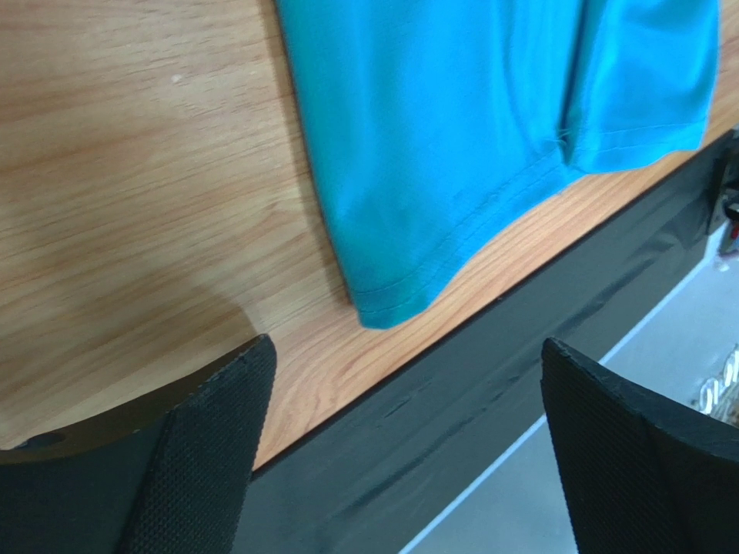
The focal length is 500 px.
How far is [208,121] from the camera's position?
123 millimetres

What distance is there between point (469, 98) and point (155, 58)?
9.9 centimetres

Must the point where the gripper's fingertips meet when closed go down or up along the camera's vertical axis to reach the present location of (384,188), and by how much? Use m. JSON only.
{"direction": "up", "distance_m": 0.048}

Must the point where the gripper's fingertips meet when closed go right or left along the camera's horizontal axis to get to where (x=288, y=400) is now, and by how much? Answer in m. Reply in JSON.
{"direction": "left", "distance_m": 0.039}

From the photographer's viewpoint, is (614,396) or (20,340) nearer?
(614,396)

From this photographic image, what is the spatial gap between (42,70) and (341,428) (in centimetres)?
14.9

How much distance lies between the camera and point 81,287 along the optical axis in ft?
0.395

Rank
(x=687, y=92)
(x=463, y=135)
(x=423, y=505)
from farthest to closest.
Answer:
1. (x=423, y=505)
2. (x=687, y=92)
3. (x=463, y=135)

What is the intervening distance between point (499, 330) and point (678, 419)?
0.166m

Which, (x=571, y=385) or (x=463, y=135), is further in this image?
(x=463, y=135)

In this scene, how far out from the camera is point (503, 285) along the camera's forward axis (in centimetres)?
23.5

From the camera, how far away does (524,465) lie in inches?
13.22

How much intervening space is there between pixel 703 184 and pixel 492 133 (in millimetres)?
261

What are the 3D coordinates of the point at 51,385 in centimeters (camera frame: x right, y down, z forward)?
(-7.6, 2.6, 12.5)

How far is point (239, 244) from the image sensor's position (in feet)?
0.462

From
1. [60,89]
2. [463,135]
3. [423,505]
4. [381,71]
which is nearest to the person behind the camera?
[60,89]

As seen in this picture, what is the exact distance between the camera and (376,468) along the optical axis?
0.223 meters

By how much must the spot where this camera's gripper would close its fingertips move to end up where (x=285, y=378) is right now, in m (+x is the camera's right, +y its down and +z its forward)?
(-0.039, 0.014, 0.023)

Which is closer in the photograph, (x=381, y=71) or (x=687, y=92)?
(x=381, y=71)

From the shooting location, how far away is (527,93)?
0.185m

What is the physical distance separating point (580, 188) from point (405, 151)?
0.418ft

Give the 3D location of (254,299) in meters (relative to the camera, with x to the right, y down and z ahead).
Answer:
(-0.034, 0.007, 0.151)

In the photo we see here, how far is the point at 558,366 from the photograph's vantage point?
0.406 ft

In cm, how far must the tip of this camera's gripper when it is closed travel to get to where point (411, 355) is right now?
6.5

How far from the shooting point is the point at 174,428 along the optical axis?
87 mm

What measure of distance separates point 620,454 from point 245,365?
0.084 metres

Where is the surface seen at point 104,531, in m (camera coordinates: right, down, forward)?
(-0.035, 0.034, 0.068)
